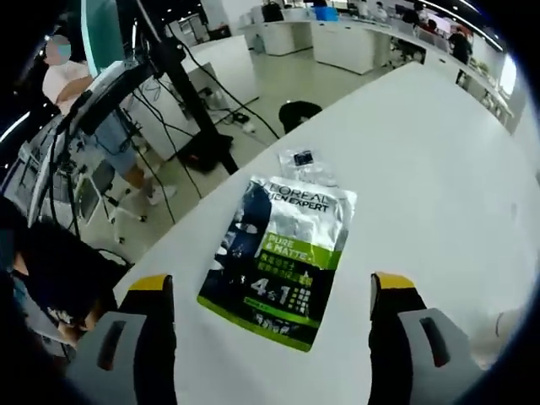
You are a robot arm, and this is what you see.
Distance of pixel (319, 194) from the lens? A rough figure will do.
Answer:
Looks like 18 cm.
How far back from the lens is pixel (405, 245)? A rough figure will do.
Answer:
13 cm, roughly.
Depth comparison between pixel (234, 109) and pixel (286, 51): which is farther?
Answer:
pixel (286, 51)
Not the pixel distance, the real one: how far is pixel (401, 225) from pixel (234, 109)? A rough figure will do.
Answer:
Just about 181 cm.
